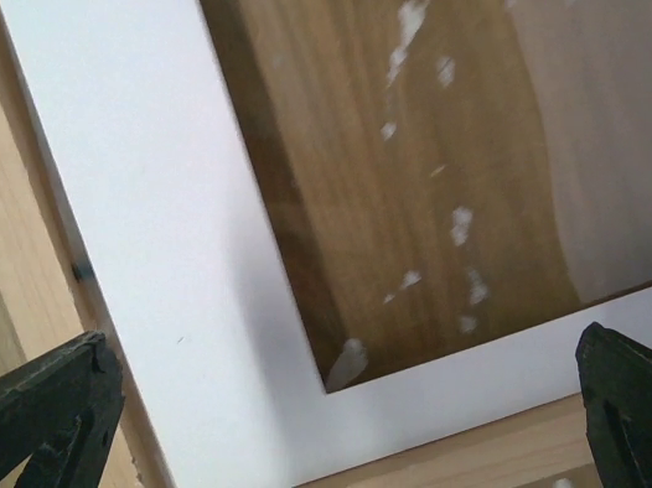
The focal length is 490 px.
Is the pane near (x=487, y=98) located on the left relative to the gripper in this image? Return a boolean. false
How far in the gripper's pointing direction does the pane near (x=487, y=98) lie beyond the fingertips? Roughly 8.4 cm ahead of the tips.
